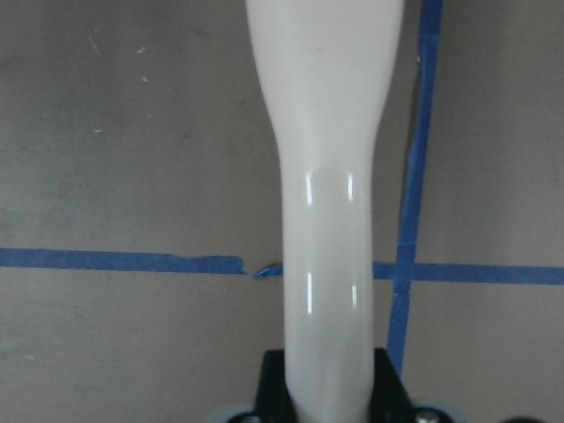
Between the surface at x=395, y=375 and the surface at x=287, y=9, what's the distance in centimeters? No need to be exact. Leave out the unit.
10
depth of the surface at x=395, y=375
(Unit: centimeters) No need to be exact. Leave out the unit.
14
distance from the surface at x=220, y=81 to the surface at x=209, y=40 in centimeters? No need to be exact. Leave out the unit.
2
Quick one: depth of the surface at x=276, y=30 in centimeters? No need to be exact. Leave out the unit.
12
